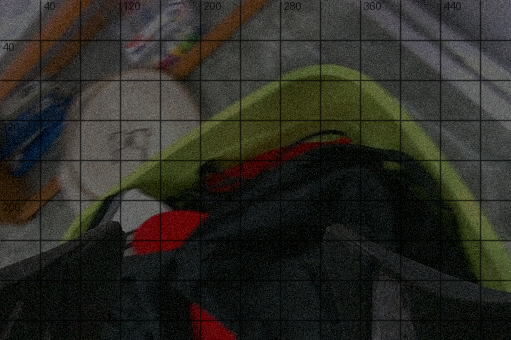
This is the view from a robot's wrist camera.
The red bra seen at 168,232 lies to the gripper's left.
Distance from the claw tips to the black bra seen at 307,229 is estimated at 93 millimeters.
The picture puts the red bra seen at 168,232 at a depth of 268 millimeters.
